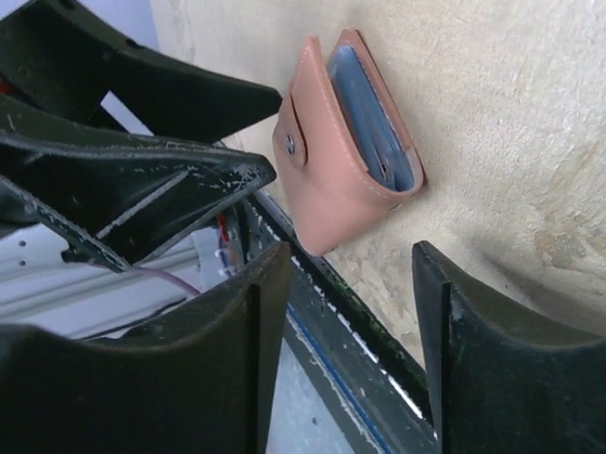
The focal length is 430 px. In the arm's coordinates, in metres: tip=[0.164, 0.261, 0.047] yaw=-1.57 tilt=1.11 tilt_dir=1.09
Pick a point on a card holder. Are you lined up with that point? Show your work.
Card holder: at (345, 154)
Where the gripper would land if it went straight down: (435, 223)
Error right in the picture ≈ -0.018 m
Error up in the picture ≈ 0.028 m
Picture right, in the arm's axes = (cos(yaw), sin(yaw)) = (cos(-1.57), sin(-1.57)) = (0.001, -1.000)
Picture up, in the arm's axes = (-sin(yaw), cos(yaw)) = (1.000, 0.001)
Move = error right * picture right + error up * picture up = -0.018 * (0.001, -1.000) + 0.028 * (1.000, 0.001) = (0.028, 0.018) m
Target = tip + move = (0.164, 0.261) + (0.028, 0.018) = (0.192, 0.279) m
Distance to move = sqrt(0.028^2 + 0.018^2) = 0.033 m
Lined up (within 0.02 m)? 0.033 >= 0.02, so no
